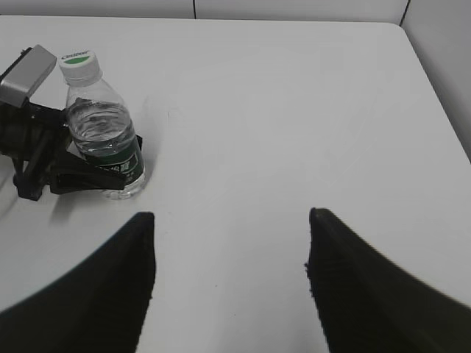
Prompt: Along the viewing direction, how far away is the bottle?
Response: Approximately 33.5 cm.

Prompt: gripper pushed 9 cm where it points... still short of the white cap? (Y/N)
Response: Y

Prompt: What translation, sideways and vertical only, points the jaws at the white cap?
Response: 12.3 cm left and 2.2 cm up, then it's aligned.

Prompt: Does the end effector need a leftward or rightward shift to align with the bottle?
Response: My answer: left.

